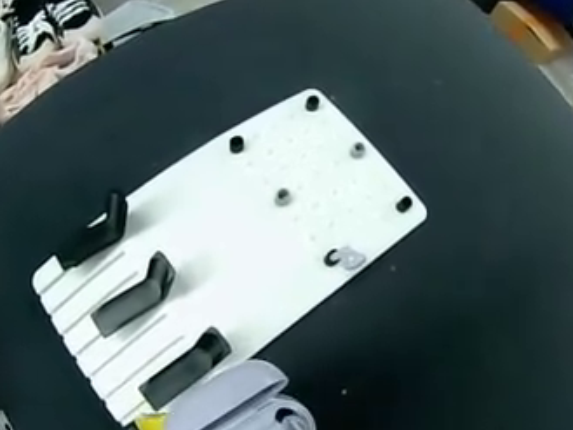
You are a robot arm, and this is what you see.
- Let me know whether the small pale earbud located at (342, 255) is farther from the camera than 11cm. Yes or no?
= yes
- Which is nearest the camera out of pixel (239, 11) and pixel (542, 227)?
= pixel (542, 227)
- how far the small pale earbud located at (342, 255) from pixel (262, 241)
[cm]
= 6.3
